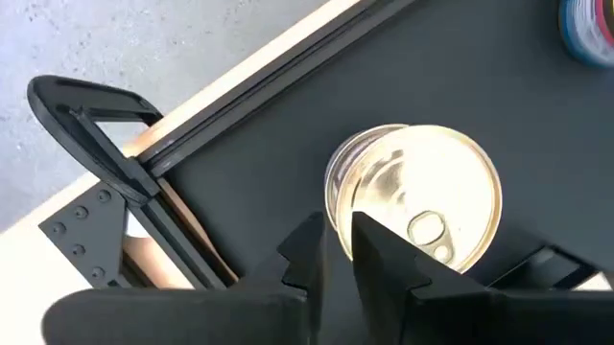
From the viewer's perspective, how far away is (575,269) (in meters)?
0.221

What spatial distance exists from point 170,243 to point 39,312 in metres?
0.122

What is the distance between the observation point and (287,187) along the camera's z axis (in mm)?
240

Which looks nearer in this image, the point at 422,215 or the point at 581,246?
the point at 422,215

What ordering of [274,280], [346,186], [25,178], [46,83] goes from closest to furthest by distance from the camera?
[274,280]
[346,186]
[46,83]
[25,178]

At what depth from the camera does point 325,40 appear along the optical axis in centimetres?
20.7

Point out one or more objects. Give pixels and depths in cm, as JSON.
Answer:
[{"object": "corner tin", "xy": [422, 206], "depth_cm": 15.7}, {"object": "black clamp", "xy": [86, 125], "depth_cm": 19.5}]

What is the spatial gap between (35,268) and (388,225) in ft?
0.857

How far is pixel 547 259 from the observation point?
0.809 feet

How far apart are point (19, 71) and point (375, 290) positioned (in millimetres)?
1355

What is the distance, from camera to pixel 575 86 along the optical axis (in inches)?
9.33

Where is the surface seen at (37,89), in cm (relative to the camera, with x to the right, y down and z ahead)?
(-16.0, -5.1, 18.1)

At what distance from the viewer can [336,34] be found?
0.679ft

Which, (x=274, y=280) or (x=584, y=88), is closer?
(x=274, y=280)

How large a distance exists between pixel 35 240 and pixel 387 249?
0.899 feet

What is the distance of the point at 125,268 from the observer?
23.2cm

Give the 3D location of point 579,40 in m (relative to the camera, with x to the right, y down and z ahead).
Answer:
(0.190, -0.095, 0.216)

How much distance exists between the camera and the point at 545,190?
0.822 feet
